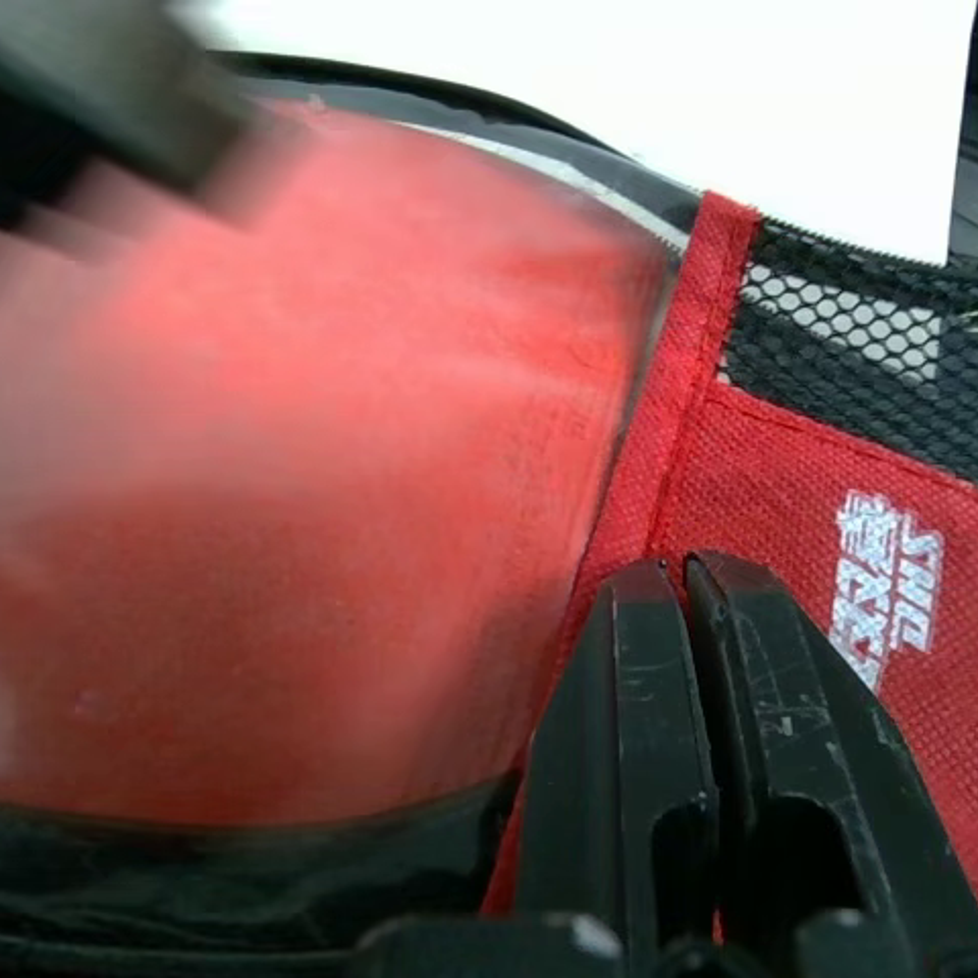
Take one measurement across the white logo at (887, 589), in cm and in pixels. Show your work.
Actual span ≈ 1.5 cm
Endpoints: (834, 587), (936, 592)
Apparent span = sqrt((936 - 834)^2 + (592 - 587)^2) = 102 px
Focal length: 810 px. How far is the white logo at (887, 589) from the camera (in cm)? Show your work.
Depth = focal length * actual span / apparent span = 810 * 1.5 / 102 = 11.9 cm
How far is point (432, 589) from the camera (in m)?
0.105
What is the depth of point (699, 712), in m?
0.069
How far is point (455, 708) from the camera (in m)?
0.097
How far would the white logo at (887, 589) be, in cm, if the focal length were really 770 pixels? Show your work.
Depth = focal length * actual span / apparent span = 770 * 1.5 / 102 = 11.3 cm
